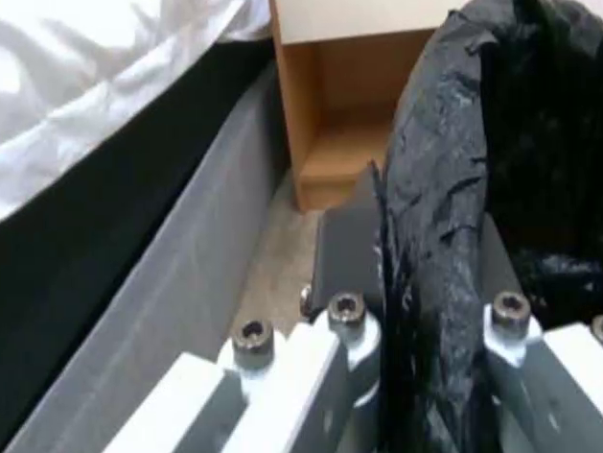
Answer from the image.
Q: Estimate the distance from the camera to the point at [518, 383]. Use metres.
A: approx. 0.082 m
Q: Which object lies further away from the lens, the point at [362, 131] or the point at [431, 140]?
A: the point at [362, 131]
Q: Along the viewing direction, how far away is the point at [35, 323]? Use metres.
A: approx. 0.469 m
